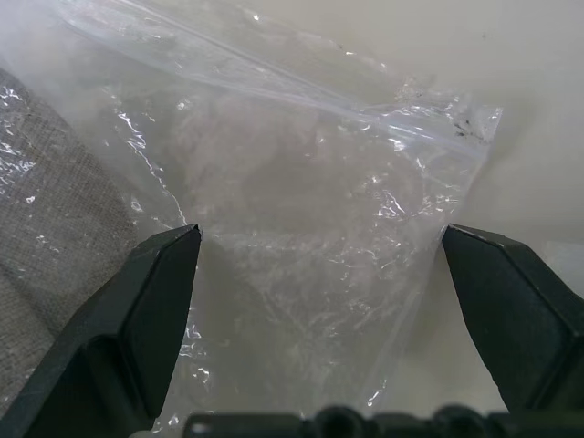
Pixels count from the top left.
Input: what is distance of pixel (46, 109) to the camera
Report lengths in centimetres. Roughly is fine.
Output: about 9 cm
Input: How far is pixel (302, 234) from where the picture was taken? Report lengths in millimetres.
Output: about 100 mm
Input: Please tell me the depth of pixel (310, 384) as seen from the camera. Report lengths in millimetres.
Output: about 96 mm
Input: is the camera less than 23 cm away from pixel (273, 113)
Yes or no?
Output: yes
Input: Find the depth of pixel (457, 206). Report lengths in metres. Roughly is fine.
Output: about 0.10 m
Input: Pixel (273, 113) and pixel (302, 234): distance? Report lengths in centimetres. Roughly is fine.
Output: about 3 cm
